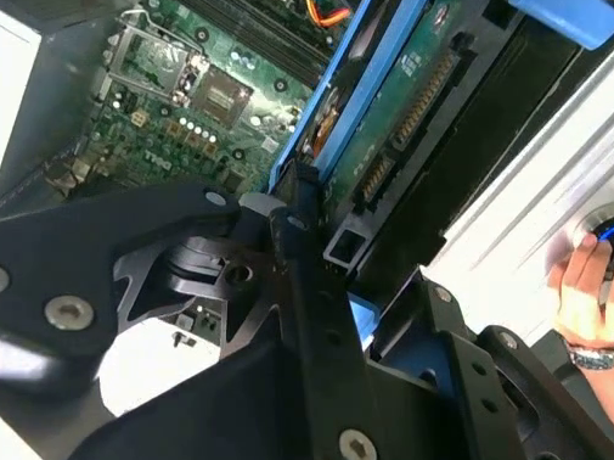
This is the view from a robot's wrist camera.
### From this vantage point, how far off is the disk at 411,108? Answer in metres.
It's roughly 0.111 m from the lens.

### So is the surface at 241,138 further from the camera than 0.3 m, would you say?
Yep

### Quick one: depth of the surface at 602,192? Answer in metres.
It's about 0.475 m away.

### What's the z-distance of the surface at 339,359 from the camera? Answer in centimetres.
Its depth is about 7.6 cm.

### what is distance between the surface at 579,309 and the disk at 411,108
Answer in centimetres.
approx 45.0 cm

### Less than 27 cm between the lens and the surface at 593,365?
Nope

